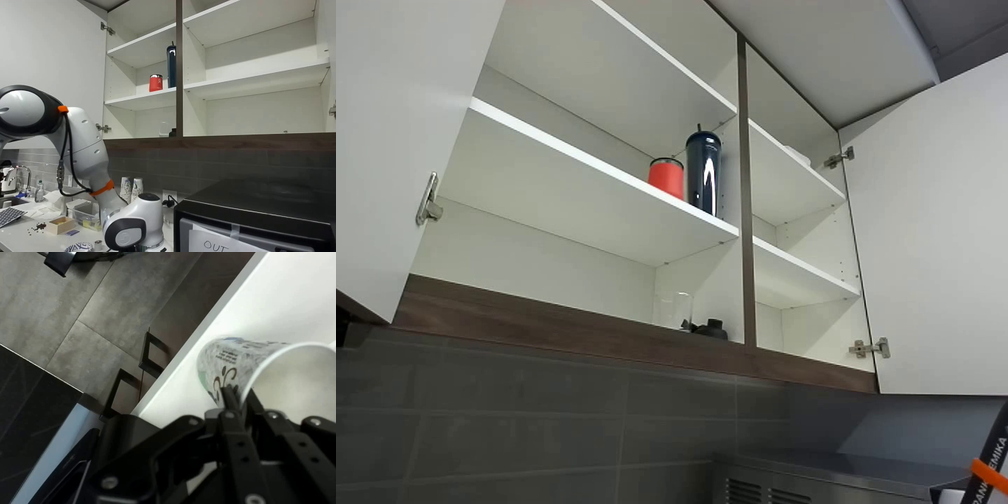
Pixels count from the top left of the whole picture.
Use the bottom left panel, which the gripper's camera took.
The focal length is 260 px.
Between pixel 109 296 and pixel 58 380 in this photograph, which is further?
pixel 58 380

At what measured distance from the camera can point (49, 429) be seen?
1.245 metres

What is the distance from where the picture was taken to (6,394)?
1.173 metres

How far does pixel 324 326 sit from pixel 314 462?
0.228 m

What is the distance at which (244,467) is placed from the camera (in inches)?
3.22

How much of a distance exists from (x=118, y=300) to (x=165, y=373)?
2.788 ft

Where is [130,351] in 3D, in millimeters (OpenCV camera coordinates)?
(-159, -116, 1134)

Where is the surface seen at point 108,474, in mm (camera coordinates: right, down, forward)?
(-20, 33, 89)

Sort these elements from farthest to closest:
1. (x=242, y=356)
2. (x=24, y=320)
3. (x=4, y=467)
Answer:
(x=4, y=467) > (x=24, y=320) > (x=242, y=356)

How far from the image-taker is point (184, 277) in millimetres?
1038

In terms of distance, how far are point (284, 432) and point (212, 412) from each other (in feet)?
0.149

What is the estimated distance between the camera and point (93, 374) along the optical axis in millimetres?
1163

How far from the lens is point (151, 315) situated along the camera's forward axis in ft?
3.560

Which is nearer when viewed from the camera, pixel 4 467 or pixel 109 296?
pixel 109 296

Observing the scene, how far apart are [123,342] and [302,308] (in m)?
0.929

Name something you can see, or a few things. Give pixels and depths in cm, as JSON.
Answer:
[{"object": "coffee cup", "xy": [233, 357], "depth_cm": 19.0}]

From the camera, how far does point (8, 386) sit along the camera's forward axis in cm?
115.9

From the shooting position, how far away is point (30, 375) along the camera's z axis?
1.146 meters
